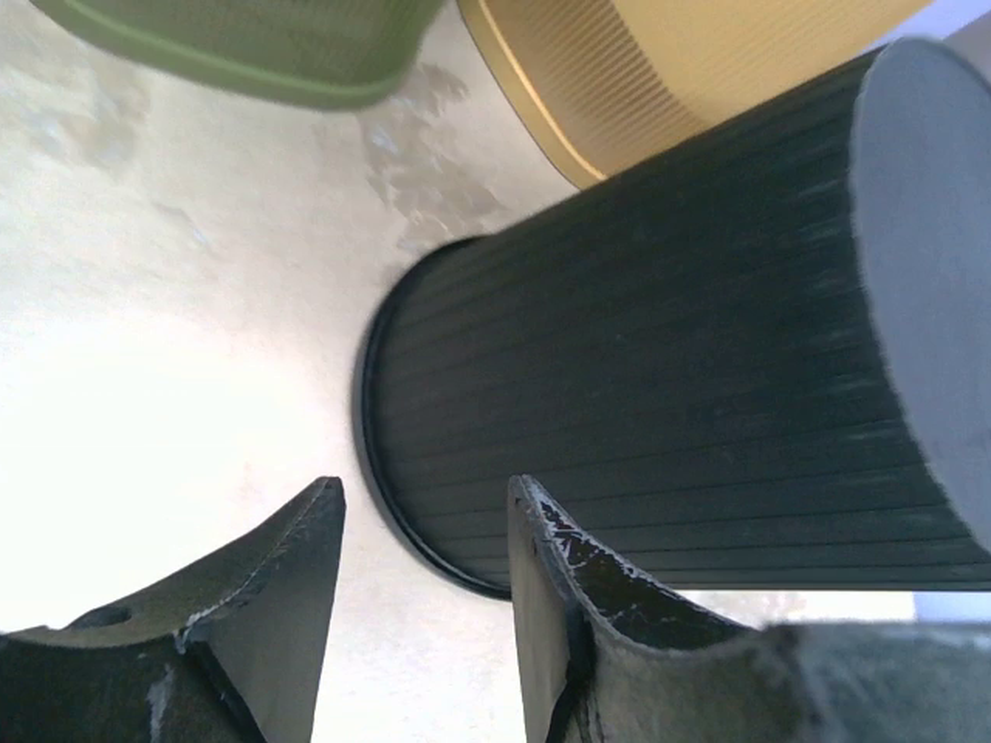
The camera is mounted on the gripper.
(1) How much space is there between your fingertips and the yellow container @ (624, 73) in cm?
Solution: Looks like 37.9 cm.
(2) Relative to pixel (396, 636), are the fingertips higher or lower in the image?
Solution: In the image, the fingertips appear higher than pixel (396, 636).
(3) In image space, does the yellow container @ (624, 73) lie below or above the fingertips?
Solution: The yellow container @ (624, 73) appears above the fingertips in the camera image.
